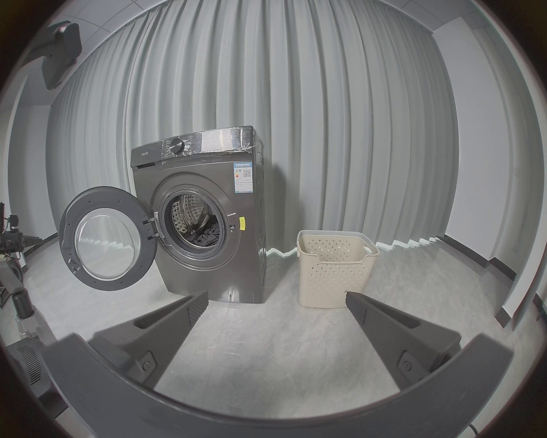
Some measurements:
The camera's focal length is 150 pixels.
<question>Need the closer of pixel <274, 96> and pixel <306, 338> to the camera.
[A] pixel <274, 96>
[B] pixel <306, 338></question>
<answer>B</answer>
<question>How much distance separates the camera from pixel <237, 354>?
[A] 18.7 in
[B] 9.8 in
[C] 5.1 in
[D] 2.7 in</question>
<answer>A</answer>
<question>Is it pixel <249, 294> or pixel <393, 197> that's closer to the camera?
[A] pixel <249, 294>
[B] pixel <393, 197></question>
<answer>A</answer>
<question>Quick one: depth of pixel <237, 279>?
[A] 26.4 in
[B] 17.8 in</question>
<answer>A</answer>
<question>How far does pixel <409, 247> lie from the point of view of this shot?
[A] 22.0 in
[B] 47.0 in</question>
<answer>B</answer>
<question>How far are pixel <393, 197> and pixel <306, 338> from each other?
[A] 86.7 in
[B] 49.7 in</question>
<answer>B</answer>
